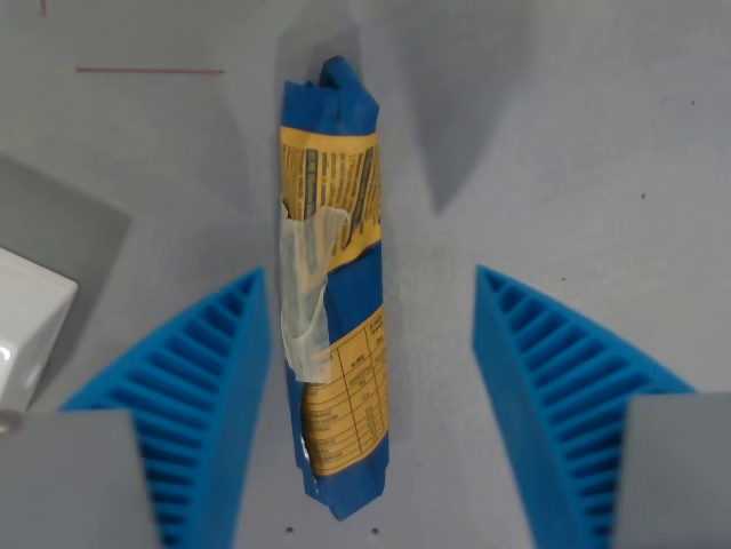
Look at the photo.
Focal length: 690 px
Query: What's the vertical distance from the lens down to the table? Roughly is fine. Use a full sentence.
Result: The camera is 22 cm above the table.
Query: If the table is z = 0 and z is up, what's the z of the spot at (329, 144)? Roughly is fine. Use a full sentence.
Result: Measured up from the table, the spot at (329, 144) is at 3 cm.
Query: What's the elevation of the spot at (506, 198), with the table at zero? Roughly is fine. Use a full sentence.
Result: The spot at (506, 198) is 0 cm above the table.
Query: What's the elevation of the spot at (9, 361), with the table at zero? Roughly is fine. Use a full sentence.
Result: Measured up from the table, the spot at (9, 361) is at 5 cm.
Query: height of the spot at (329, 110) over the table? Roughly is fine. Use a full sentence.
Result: The spot at (329, 110) is 3 cm above the table.
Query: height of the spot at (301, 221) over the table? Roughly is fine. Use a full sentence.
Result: The spot at (301, 221) is 3 cm above the table.
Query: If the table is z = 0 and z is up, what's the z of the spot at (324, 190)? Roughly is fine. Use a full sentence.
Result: The spot at (324, 190) is 3 cm above the table.
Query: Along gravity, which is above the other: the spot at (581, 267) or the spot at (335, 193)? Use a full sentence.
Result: Of the spot at (581, 267) and the spot at (335, 193), the spot at (335, 193) is higher.
